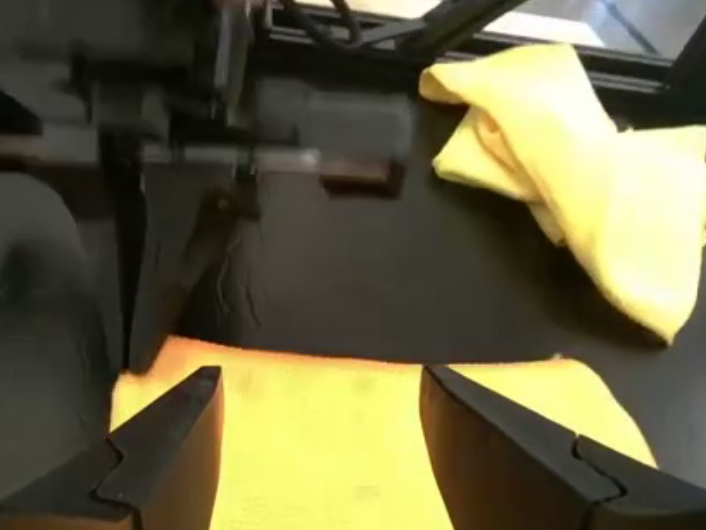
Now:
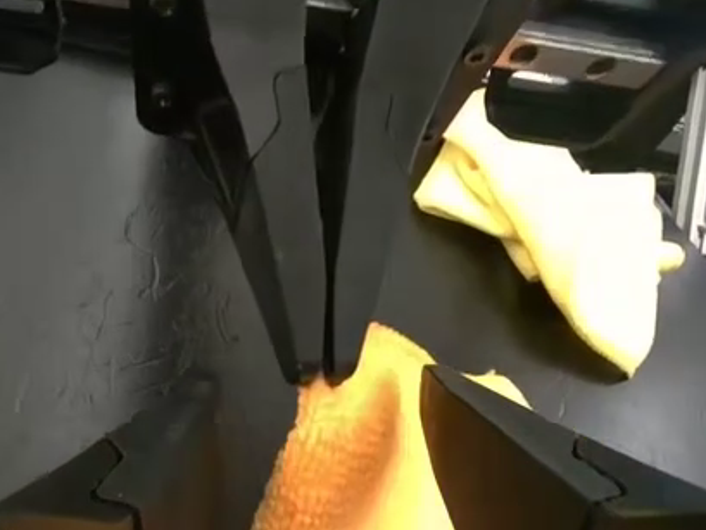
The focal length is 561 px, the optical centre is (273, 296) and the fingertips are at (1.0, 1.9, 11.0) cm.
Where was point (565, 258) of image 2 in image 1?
[593, 220]
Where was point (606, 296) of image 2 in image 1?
[641, 259]
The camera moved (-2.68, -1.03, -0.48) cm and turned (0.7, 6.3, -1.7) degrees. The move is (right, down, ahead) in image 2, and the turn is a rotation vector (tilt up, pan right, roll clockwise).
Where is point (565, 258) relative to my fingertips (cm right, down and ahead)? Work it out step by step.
In image 1: (593, 220)
Lens distortion: small
With the camera's turn undone = (593, 220) rotated by (-0.7, -6.3, 1.7) degrees = (517, 239)
Disparity in x = 517 - 565 = -48 px
Pixels from centre = 517 - 273 = 244 px
Depth = (focal length · move right - pixels from centre · move ahead) / disparity = (561 · (-2.68) - 244 · (-0.48)) / (-48) = (-1503.48 - (-117.12)) / (-48) = -1386.36 / (-48) = 28.9 cm
Right of the camera = (x - centre x) · depth / focal length = (565 - 273) · 28.9 / 561 = 15.0 cm
Down from the camera = (y - centre y) · depth / focal length = (258 - 296) · 28.9 / 561 = -2.0 cm
Offset = (right, down, depth) - fingertips = (15.0, -2.0, 28.9) - (1.0, 1.9, 11.0) = (14.0, -3.9, 17.9) cm
Would closing now pinch that exact spot? no
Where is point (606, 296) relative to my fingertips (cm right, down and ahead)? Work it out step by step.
In image 1: (641, 259)
Lens distortion: small
With the camera's turn undone = (641, 259) rotated by (-0.7, -6.3, 1.7) degrees = (559, 277)
Disparity in x = 559 - 606 = -47 px
Pixels from centre = 559 - 273 = 286 px
Depth = (focal length · move right - pixels from centre · move ahead) / disparity = (561 · (-2.68) - 286 · (-0.48)) / (-47) = (-1503.48 - (-137.28)) / (-47) = -1366.2 / (-47) = 29.1 cm
Right of the camera = (x - centre x) · depth / focal length = (606 - 273) · 29.1 / 561 = 17.3 cm
Down from the camera = (y - centre y) · depth / focal length = (296 - 296) · 29.1 / 561 = 0.0 cm
Offset = (right, down, depth) - fingertips = (17.3, 0.0, 29.1) - (1.0, 1.9, 11.0) = (16.3, -1.9, 18.1) cm
Would closing now pinch that exact spot? no
